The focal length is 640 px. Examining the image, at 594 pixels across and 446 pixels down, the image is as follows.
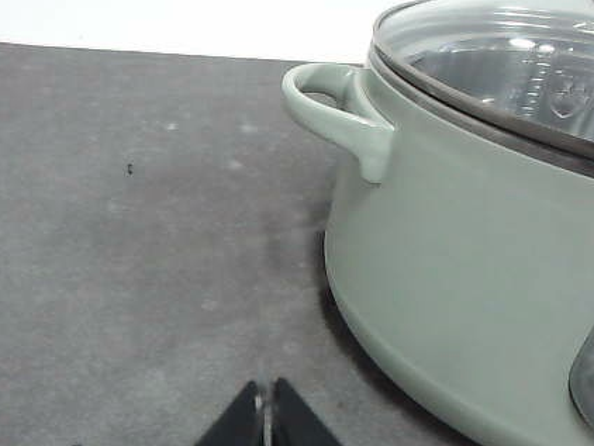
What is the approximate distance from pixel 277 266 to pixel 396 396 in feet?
0.371

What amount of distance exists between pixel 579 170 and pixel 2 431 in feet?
0.762

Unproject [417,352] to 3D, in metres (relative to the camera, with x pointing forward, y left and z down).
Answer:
(0.251, -0.047, 0.051)

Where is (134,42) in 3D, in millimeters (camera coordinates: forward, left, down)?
(705, 179, -198)

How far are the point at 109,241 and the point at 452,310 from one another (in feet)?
0.733

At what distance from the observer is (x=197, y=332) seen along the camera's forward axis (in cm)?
31.6

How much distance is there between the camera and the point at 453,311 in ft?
0.763

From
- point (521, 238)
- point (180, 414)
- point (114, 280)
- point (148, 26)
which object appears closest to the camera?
point (521, 238)

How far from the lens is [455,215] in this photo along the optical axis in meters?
0.223

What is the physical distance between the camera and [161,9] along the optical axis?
0.691m

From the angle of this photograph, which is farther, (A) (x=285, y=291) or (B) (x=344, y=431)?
(A) (x=285, y=291)

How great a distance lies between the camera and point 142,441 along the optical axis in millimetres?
255

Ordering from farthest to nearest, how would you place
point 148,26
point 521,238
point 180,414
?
point 148,26 → point 180,414 → point 521,238

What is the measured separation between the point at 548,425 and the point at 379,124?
0.123m

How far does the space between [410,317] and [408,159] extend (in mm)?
62

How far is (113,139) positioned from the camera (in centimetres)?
50.2

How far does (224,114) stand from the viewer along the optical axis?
0.573 m

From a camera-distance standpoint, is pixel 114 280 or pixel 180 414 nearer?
pixel 180 414

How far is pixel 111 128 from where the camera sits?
1.711ft

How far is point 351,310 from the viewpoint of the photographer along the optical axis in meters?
0.287

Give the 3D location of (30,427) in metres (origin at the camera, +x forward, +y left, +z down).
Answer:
(0.255, 0.109, 0.083)

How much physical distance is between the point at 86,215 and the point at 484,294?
267 millimetres
